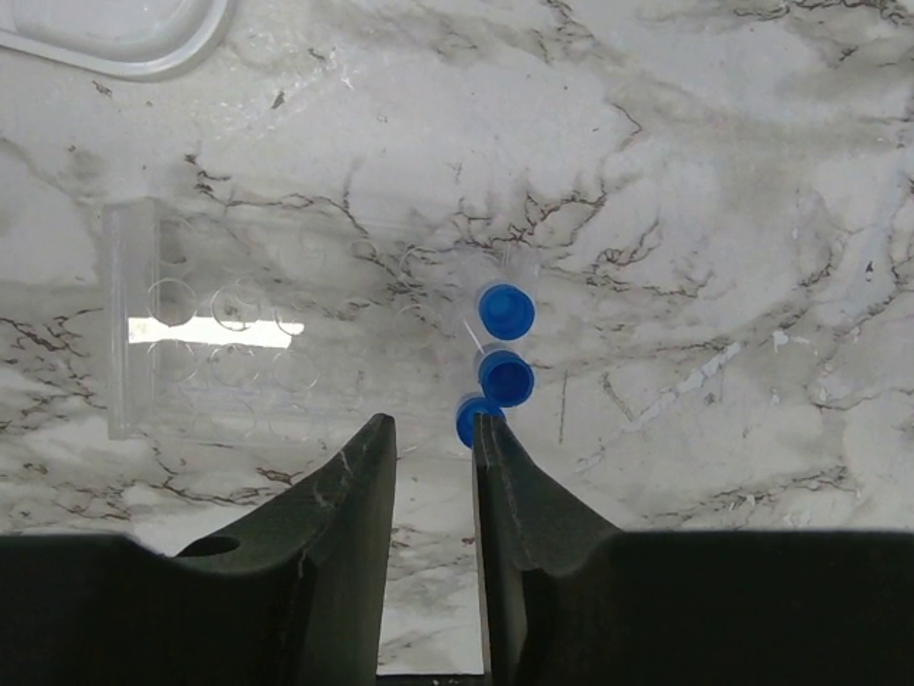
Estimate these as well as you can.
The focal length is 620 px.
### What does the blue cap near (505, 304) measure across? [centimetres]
About 1.4 centimetres, judging by the image.

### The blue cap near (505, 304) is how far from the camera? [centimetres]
It's about 15.0 centimetres away.

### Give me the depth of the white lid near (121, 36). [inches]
7.4 inches or so.

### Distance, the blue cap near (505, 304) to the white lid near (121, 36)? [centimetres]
14.7 centimetres or so.

